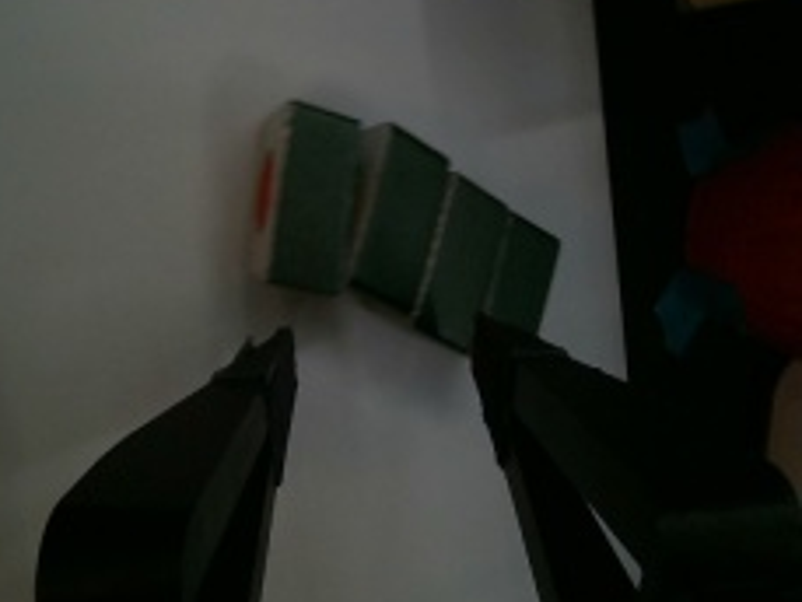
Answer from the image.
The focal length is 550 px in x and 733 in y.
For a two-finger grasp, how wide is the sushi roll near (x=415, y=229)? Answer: 0.9 inches.
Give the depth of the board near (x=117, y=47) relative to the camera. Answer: 6.1 inches.
